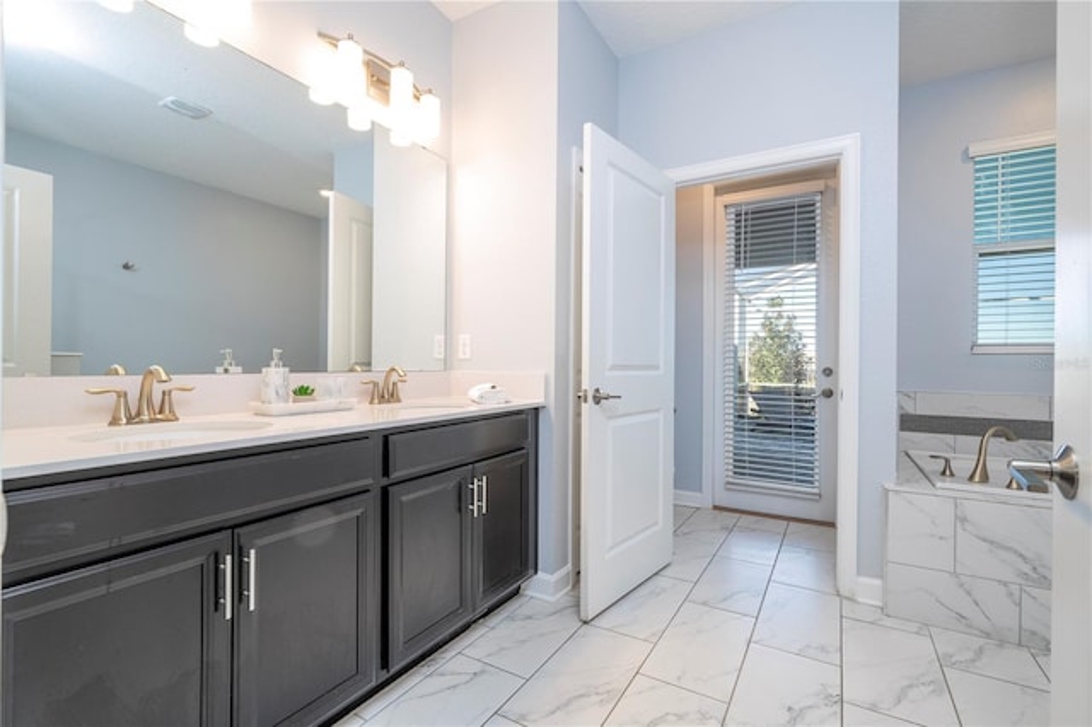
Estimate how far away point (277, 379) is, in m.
1.712
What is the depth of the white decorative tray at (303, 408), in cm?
170.7
